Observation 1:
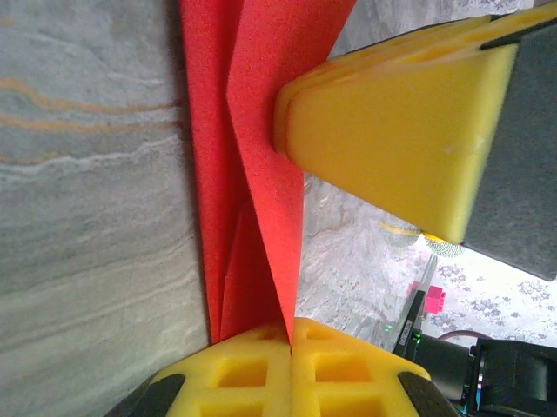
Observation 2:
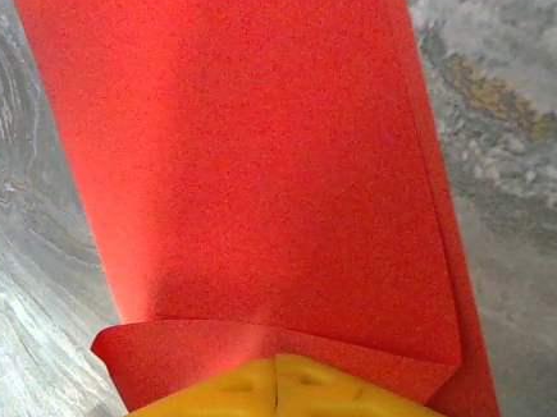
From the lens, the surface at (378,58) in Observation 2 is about 63 mm away.
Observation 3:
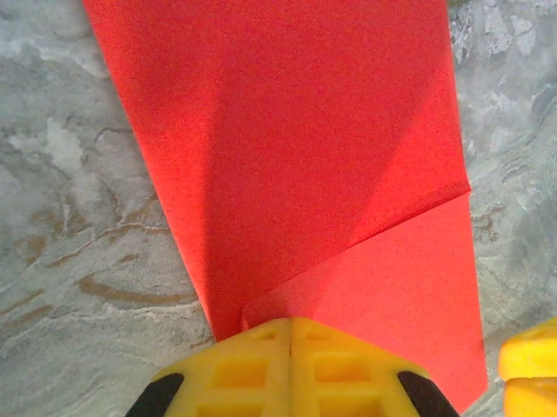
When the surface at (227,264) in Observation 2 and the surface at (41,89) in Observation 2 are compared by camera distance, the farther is the surface at (41,89) in Observation 2.
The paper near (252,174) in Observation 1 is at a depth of 71 mm.
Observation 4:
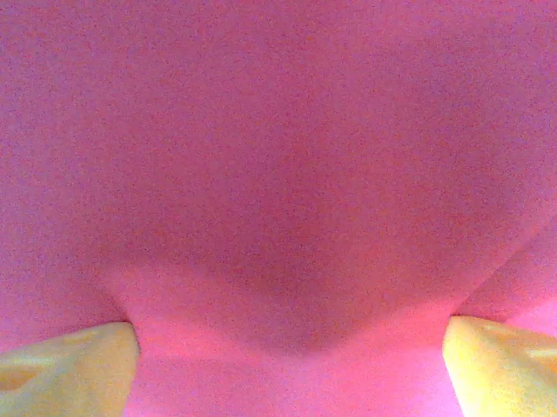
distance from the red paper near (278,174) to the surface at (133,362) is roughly 66 mm
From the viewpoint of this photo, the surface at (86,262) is 80 mm away.
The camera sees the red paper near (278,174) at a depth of 70 mm.
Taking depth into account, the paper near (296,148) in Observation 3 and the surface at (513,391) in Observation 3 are 111 mm apart.
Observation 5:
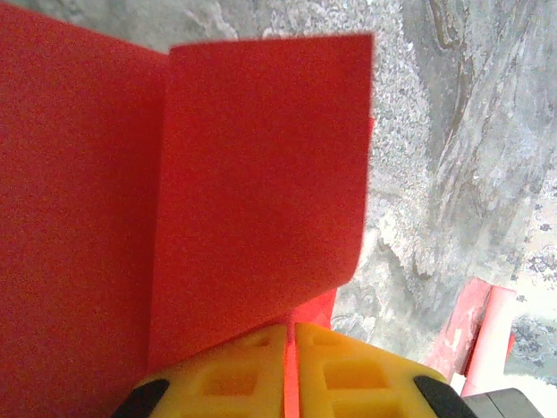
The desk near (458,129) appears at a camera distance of 156 mm.
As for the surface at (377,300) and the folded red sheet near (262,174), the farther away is the surface at (377,300).
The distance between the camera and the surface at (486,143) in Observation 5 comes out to 197 mm.
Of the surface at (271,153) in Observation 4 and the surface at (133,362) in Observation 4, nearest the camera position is the surface at (271,153) in Observation 4.
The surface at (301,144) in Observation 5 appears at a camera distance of 68 mm.
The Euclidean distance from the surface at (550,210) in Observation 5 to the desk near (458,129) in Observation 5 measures 497 mm.
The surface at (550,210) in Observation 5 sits 522 mm from the camera.
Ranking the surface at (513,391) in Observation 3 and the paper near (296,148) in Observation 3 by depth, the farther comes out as the surface at (513,391) in Observation 3.
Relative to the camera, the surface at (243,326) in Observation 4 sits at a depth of 90 mm.
